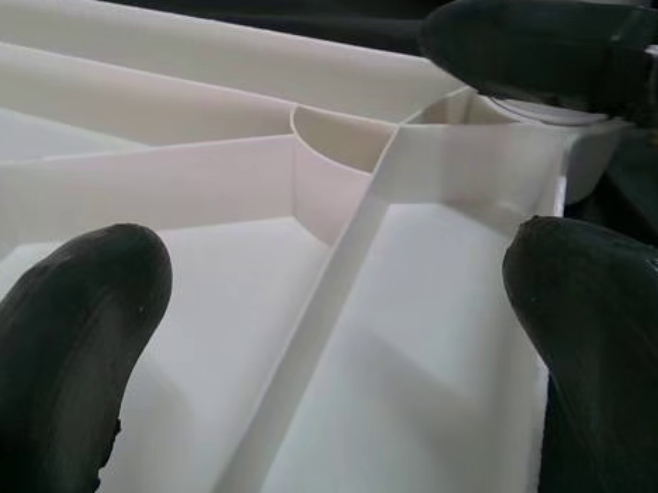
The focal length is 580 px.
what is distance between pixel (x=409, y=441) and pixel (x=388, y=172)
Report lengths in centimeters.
Straight line: 9.0 cm.
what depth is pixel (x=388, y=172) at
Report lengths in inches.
Maybe 7.5 in.
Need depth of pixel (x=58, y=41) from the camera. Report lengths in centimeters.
23.7 cm or so.
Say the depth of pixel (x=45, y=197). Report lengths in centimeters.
About 17.4 cm.
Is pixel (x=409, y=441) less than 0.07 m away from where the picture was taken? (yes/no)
no
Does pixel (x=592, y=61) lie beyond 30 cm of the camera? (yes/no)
no
